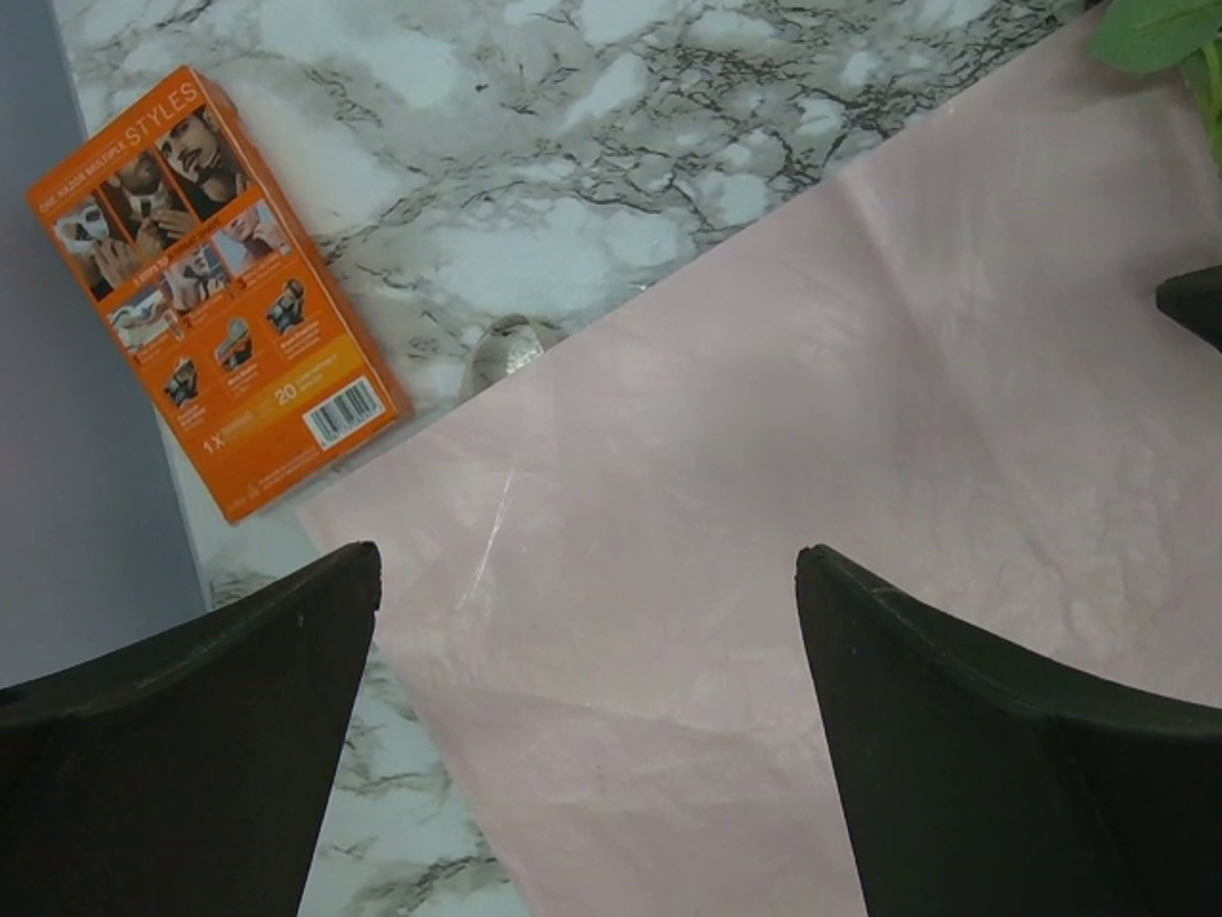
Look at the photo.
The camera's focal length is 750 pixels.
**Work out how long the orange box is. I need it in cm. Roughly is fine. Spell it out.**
Seventeen centimetres

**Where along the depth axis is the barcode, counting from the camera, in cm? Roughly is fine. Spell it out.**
Thirty-three centimetres

